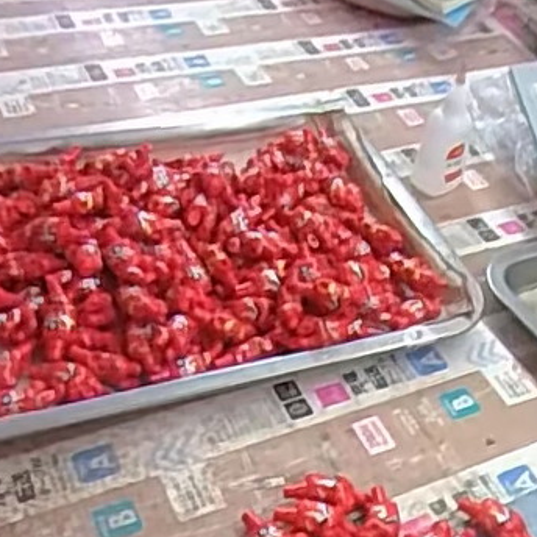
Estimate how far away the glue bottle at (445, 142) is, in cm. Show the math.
Endpoints: (463, 73), (430, 197)
Actual size ≈ 9.2 cm
Size in pixels = √((463 - 430)² + (197 - 73)²) = 128 px
Focal length ≈ 890 px
Depth = focal length · actual size / size in pixels = 890 · 9.2 / 128 = 64.0 cm
